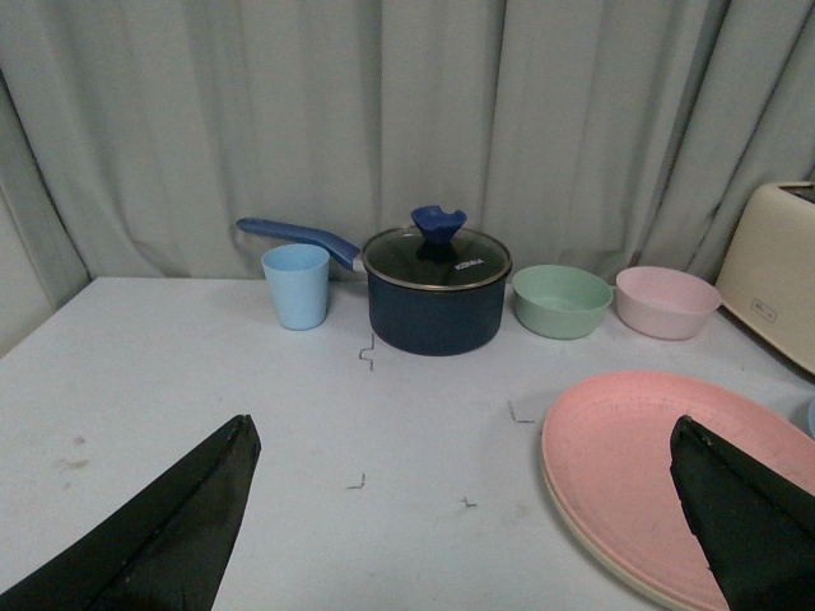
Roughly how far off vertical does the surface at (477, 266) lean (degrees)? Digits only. 81
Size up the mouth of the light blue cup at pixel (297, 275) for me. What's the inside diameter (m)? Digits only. 0.066
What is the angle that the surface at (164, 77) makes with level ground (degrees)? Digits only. 86
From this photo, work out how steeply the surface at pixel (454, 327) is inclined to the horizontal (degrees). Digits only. 84
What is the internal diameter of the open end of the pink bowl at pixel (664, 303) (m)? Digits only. 0.115
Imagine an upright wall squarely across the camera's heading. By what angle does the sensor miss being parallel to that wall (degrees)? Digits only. 30
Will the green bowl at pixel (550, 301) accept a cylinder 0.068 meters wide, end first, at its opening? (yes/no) yes
